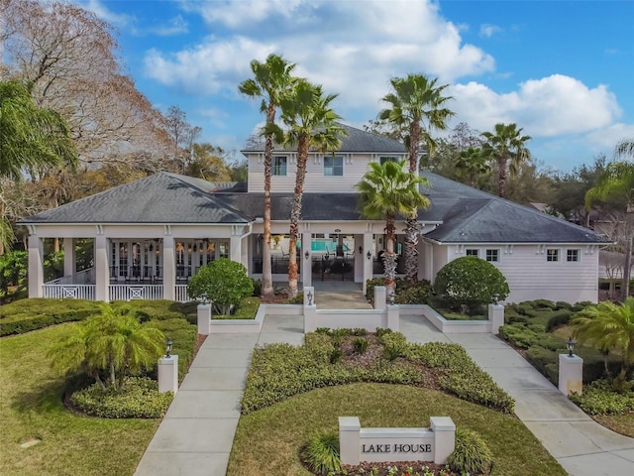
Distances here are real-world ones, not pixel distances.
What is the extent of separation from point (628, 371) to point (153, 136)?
28477mm

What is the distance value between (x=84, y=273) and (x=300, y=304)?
37.1ft

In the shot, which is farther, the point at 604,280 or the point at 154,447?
the point at 604,280

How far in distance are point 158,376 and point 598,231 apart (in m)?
37.3

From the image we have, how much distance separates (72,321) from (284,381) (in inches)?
372

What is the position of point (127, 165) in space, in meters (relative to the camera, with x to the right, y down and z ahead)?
(-12.38, -4.75, 30.64)

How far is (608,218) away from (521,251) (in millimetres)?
22236

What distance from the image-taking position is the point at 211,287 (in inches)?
599

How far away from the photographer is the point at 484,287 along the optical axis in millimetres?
15617

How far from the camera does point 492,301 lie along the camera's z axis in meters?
15.9

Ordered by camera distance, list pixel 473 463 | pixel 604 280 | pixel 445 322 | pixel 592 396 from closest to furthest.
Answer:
pixel 473 463 < pixel 592 396 < pixel 445 322 < pixel 604 280

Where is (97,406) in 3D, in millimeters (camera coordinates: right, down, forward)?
(-4220, 3229, 9031)

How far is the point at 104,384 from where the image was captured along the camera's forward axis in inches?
391

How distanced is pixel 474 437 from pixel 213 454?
423 centimetres

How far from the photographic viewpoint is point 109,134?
93.8 ft

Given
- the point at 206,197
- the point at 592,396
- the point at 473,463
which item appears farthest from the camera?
the point at 206,197

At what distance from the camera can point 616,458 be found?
7.64 meters

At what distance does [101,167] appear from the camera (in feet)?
103

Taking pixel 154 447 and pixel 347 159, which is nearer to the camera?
pixel 154 447

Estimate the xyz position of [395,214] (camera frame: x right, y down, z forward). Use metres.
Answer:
(3.38, -1.00, 20.12)

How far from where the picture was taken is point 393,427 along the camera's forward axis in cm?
823

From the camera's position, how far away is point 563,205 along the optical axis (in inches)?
1582

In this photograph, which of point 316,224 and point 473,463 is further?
point 316,224
